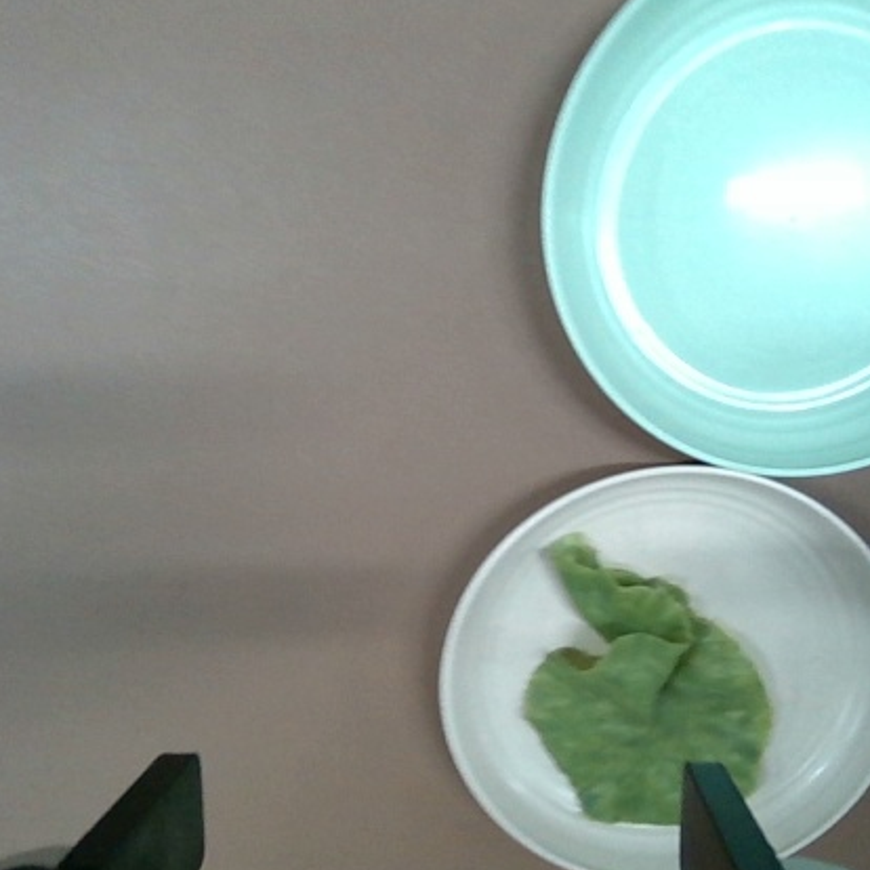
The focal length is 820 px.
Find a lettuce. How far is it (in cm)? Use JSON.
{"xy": [644, 702], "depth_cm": 35.2}
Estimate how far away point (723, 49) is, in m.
0.30
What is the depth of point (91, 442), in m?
0.35
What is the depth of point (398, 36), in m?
0.31
